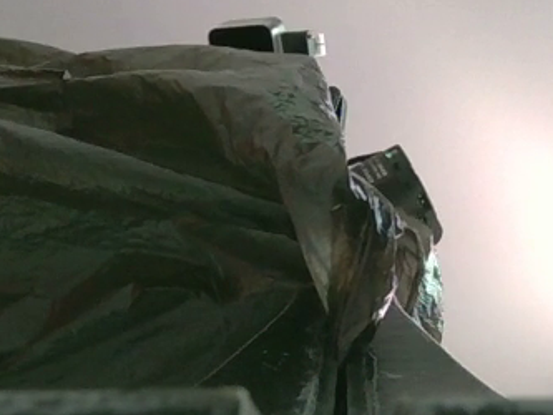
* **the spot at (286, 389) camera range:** 7.8 centimetres
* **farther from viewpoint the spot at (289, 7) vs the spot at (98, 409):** the spot at (289, 7)
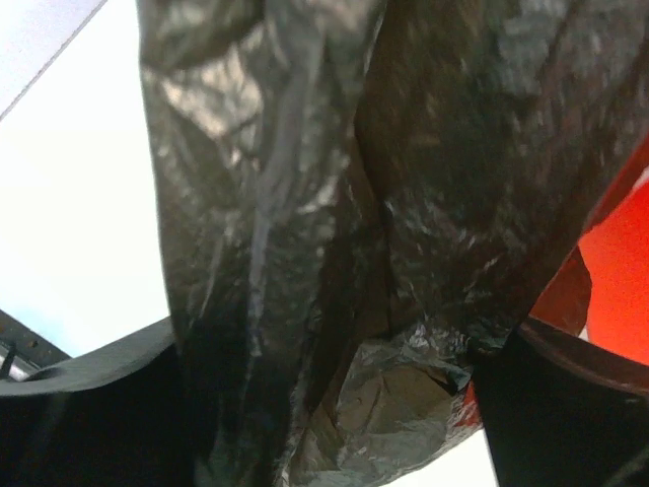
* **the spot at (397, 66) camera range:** 6.4 centimetres
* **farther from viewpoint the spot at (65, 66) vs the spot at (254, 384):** the spot at (65, 66)
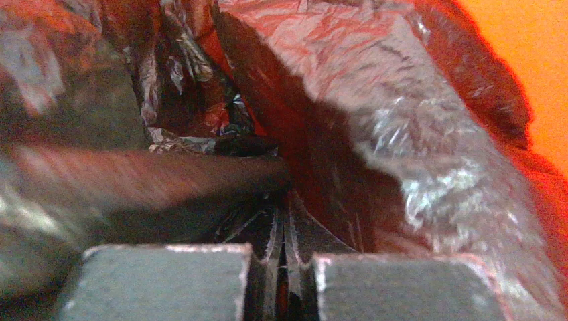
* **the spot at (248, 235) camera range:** 8.5 centimetres
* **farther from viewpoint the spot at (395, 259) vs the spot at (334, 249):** the spot at (334, 249)
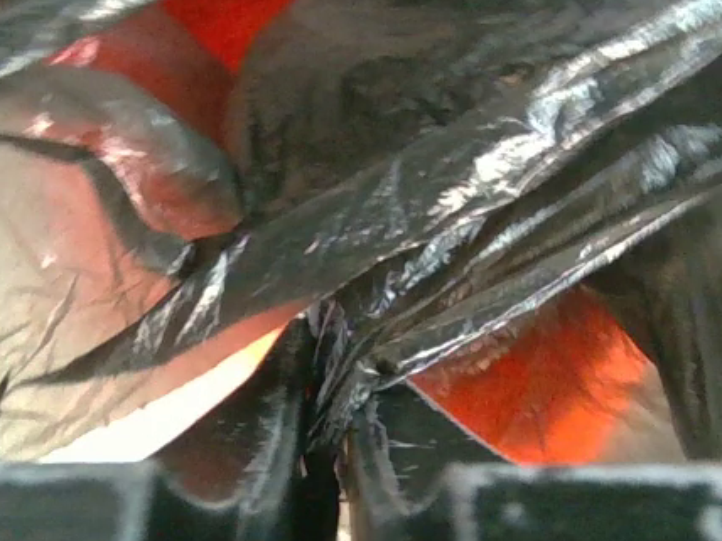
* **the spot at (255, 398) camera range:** 10.1 centimetres
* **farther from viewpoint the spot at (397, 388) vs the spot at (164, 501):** the spot at (397, 388)
